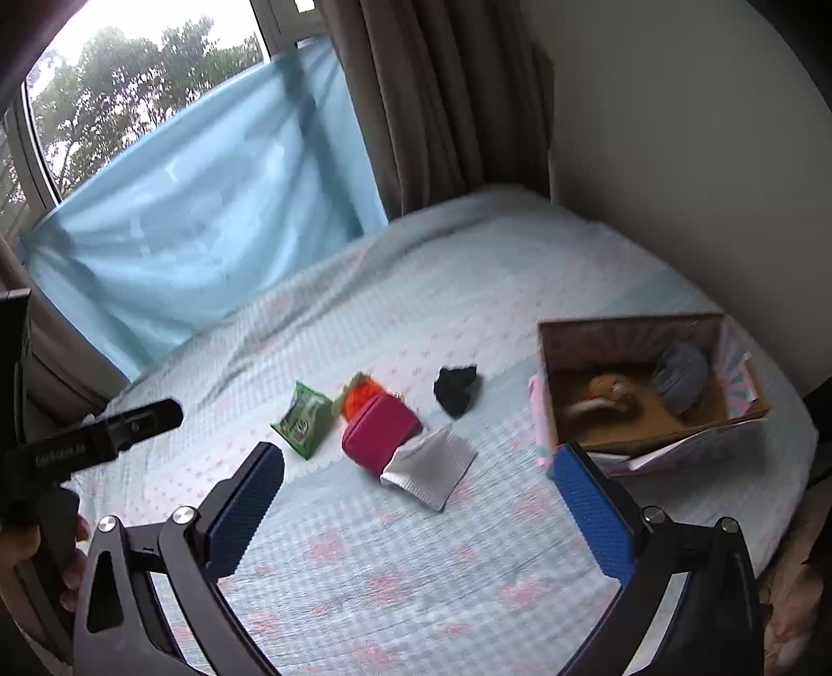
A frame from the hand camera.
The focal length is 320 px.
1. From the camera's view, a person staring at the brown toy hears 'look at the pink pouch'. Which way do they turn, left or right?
left
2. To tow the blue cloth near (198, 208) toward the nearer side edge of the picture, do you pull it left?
yes
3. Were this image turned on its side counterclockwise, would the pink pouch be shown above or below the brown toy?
below
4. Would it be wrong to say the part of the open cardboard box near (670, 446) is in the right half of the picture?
no
